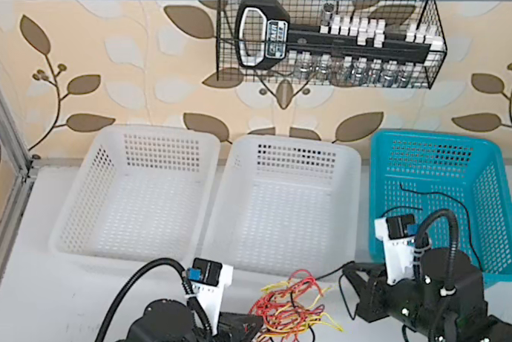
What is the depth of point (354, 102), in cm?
113.5
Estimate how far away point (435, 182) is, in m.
1.184
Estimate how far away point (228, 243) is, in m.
1.071
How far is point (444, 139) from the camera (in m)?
1.129
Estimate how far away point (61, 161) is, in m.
1.228
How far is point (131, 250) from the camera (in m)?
1.079
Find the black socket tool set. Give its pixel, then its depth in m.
(266, 36), 0.855 m
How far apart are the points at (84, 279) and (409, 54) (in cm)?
71.0
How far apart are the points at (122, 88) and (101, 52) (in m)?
0.090
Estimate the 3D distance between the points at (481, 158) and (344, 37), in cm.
46.6
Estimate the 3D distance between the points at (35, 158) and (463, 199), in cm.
96.1
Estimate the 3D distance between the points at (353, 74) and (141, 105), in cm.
46.6
